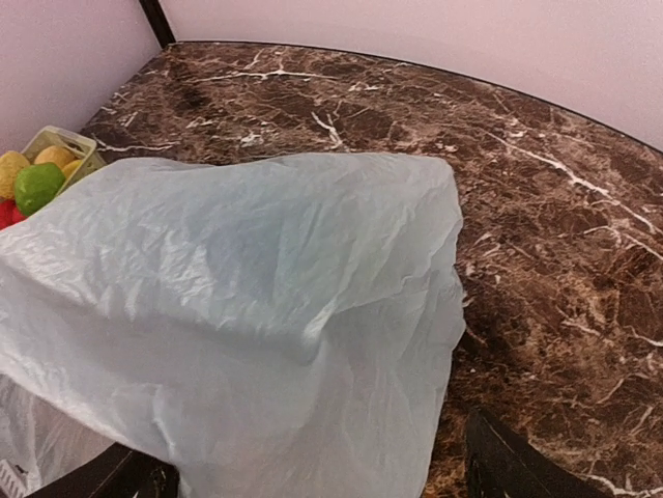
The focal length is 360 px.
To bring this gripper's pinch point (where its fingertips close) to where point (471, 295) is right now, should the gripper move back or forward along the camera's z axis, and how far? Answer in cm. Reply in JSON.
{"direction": "forward", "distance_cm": 22.5}

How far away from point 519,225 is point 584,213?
0.327 ft

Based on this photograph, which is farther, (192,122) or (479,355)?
(192,122)

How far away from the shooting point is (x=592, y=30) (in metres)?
0.327

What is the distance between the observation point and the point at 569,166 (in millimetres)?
377

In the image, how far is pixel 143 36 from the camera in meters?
0.655

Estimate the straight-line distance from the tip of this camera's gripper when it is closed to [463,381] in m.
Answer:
0.235

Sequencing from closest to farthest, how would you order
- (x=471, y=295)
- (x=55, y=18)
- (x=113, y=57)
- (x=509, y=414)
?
(x=509, y=414)
(x=471, y=295)
(x=55, y=18)
(x=113, y=57)

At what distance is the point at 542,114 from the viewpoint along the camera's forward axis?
42.3 centimetres

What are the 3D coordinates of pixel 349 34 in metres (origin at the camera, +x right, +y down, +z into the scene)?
(0.047, -0.369, 0.535)

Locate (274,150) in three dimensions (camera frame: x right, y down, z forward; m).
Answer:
(-0.062, -0.126, 0.442)

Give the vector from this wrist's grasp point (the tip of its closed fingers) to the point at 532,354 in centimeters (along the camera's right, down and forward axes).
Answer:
(19.6, 4.5, 18.8)

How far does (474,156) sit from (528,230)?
4.58 inches

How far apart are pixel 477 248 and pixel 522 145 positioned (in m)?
0.180

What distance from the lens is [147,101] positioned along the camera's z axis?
558mm

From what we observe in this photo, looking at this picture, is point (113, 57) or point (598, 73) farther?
point (113, 57)

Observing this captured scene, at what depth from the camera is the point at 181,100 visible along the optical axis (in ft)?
1.763

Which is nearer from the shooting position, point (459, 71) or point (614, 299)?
point (614, 299)

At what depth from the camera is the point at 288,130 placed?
1.502 ft

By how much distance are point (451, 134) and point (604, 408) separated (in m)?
0.364

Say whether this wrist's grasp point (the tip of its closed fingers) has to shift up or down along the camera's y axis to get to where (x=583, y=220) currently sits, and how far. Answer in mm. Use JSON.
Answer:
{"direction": "up", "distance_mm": 86}

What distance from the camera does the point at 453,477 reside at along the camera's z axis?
0.242 meters

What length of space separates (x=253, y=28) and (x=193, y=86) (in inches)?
7.05

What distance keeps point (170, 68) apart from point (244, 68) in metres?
0.185

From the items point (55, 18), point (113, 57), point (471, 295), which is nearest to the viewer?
point (471, 295)

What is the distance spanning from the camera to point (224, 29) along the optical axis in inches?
24.47

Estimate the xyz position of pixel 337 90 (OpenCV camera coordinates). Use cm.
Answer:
(2.2, -23.3, 48.8)
